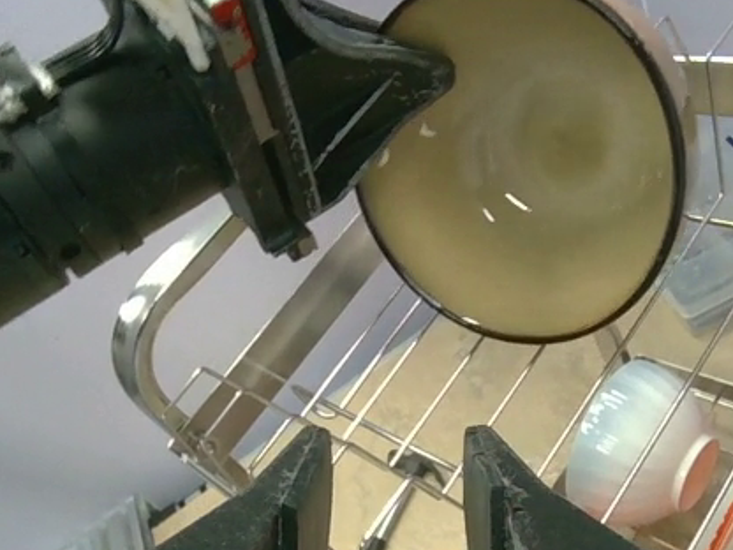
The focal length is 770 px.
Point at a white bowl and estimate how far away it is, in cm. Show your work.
Location: (642, 390)
Edges: (584, 420), (708, 482)
Size in pixels = √((708 - 584)² + (482 - 420)²) = 139 px
Actual size ≈ 8.8 cm
Distance from the camera = focal length · actual size / size in pixels = 770 · 8.8 / 139 = 48.7 cm
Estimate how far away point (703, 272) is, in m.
0.680
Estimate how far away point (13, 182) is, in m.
0.199
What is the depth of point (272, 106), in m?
0.218
